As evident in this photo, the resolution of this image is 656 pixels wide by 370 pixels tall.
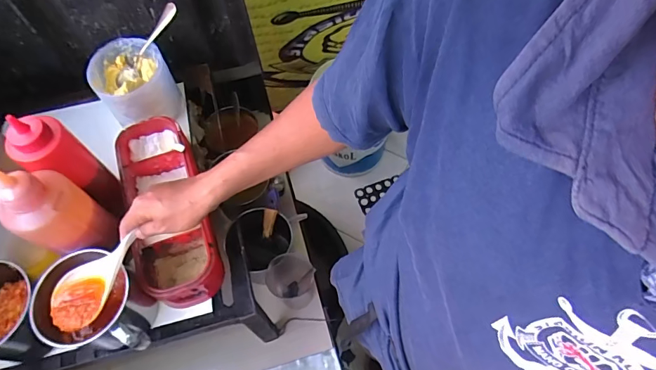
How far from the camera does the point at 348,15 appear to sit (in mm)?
1408

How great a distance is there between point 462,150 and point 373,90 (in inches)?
4.46

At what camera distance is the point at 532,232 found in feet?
0.692

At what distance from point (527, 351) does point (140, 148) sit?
2.150 feet

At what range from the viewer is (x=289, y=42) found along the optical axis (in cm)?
143.3

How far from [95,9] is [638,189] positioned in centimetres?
81.3

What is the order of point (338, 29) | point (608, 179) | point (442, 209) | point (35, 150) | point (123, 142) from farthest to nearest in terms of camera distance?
1. point (338, 29)
2. point (123, 142)
3. point (35, 150)
4. point (442, 209)
5. point (608, 179)

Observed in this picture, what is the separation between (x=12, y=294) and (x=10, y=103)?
38.8 centimetres

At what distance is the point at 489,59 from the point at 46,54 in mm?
845

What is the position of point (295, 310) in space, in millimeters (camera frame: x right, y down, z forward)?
(-67, 256, 836)

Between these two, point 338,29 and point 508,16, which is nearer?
point 508,16

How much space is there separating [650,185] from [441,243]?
127 millimetres

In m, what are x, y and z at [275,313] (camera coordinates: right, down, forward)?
(-0.107, 0.261, 0.834)

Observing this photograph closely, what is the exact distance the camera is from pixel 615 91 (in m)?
0.152

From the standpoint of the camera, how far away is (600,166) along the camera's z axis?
155 millimetres

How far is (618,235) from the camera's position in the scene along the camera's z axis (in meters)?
0.153

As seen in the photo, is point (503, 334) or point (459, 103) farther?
point (503, 334)

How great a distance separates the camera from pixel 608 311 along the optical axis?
0.204 m

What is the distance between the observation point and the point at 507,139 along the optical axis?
0.521 feet

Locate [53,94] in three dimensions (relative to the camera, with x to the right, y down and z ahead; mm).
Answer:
(-536, -176, 798)

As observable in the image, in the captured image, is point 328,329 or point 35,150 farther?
point 328,329

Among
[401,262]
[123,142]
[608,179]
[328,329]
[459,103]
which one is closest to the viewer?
[608,179]

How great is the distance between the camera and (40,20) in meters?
0.703
